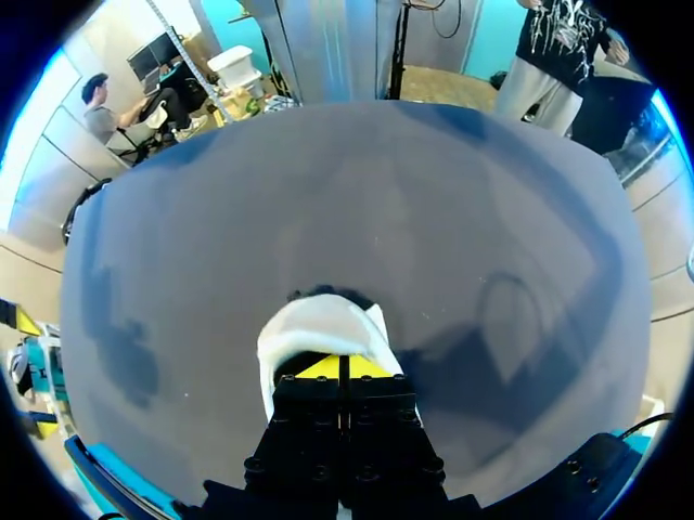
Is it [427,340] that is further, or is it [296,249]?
[296,249]

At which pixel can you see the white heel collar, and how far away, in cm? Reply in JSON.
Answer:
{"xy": [313, 328], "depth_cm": 9.1}

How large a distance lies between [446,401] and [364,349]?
15.4cm

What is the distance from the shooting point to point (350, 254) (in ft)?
0.727

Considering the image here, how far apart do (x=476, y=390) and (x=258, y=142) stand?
401 millimetres

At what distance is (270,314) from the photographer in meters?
0.211

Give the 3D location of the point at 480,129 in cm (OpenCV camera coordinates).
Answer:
(20.6, -20.7, 25.9)

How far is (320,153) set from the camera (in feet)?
0.844

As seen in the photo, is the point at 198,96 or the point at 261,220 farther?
the point at 198,96

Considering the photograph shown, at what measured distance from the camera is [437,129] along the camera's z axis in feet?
0.851

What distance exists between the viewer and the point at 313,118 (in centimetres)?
27.6

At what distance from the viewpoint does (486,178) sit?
9.30 inches

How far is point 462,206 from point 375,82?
566mm

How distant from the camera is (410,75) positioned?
1.390 metres

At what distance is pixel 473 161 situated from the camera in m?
0.243

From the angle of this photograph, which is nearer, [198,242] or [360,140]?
[198,242]

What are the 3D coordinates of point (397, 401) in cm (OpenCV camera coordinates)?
(1.9, 4.9, 7.0)

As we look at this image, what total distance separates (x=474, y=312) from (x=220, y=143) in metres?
0.407
